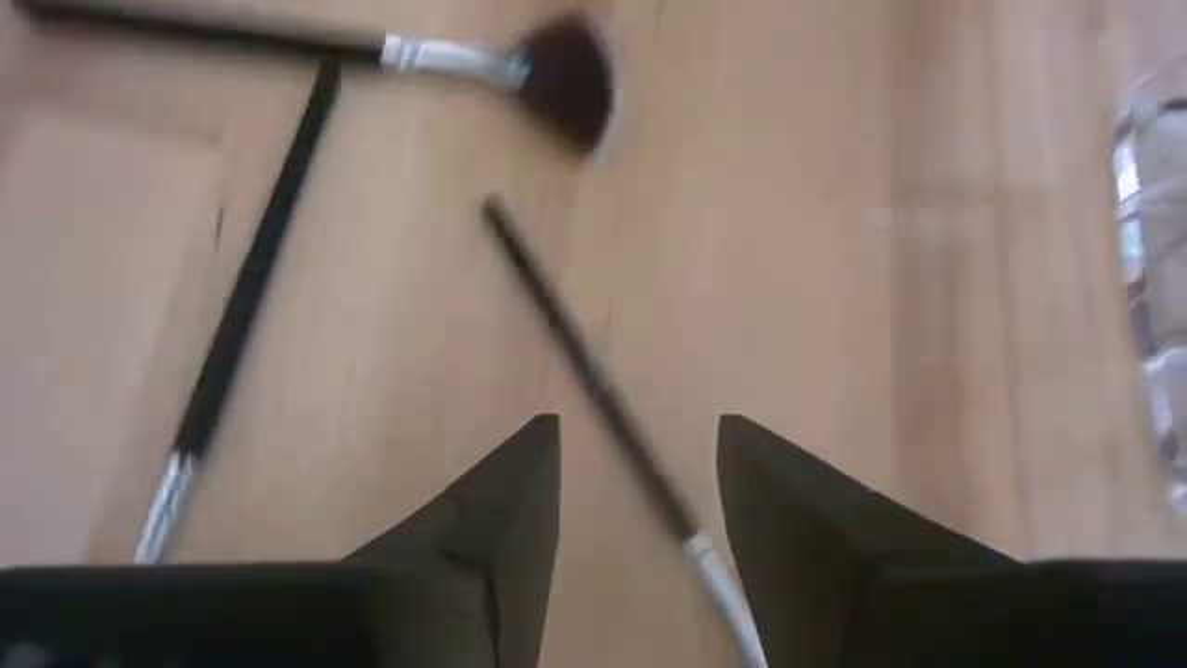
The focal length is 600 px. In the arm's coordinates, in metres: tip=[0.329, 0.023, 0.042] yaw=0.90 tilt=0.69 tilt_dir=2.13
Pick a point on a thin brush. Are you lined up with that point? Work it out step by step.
Thin brush: at (594, 399)
Going straight down, the gripper lands at: (576, 460)
Error right in the picture ≈ 0.005 m
Error up in the picture ≈ 0.017 m
Picture right, in the arm's axes = (cos(yaw), sin(yaw)) = (cos(0.90), sin(0.90)) = (0.622, 0.783)
Picture up, in the arm's axes = (-sin(yaw), cos(yaw)) = (-0.783, 0.622)
Move = error right × picture right + error up × picture up = 0.005 × (0.622, 0.783) + 0.017 × (-0.783, 0.622) = (-0.010, 0.014) m
New position = tip + move = (0.329, 0.023) + (-0.010, 0.014) = (0.319, 0.037) m
Length of the move = √((-0.010)² + 0.014²) = 0.017 m
Lined up (within 0.02 m)? 0.017 < 0.02, so yes
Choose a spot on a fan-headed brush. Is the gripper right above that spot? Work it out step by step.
Fan-headed brush: at (501, 65)
Going straight down, the gripper lands at: (576, 460)
Error right in the picture ≈ -0.025 m
Error up in the picture ≈ 0.115 m
Picture right, in the arm's axes = (cos(yaw), sin(yaw)) = (cos(0.90), sin(0.90)) = (0.622, 0.783)
Picture up, in the arm's axes = (-sin(yaw), cos(yaw)) = (-0.783, 0.622)
Move = error right × picture right + error up × picture up = -0.025 × (0.622, 0.783) + 0.115 × (-0.783, 0.622) = (-0.106, 0.052) m
New position = tip + move = (0.329, 0.023) + (-0.106, 0.052) = (0.223, 0.075) m
Length of the move = √((-0.106)² + 0.052²) = 0.118 m
Lined up (within 0.02 m)? 0.118 ≥ 0.02, so no
